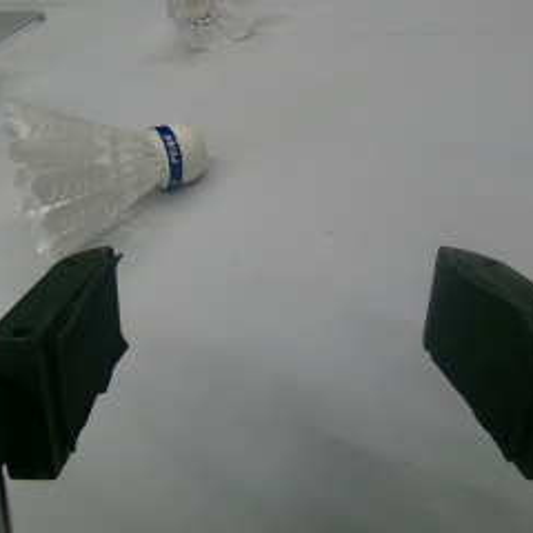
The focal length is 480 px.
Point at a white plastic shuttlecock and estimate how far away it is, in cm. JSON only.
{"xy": [214, 23], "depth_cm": 32.1}
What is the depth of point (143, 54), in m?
0.33
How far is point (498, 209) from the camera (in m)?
0.17
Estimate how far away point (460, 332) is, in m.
0.09
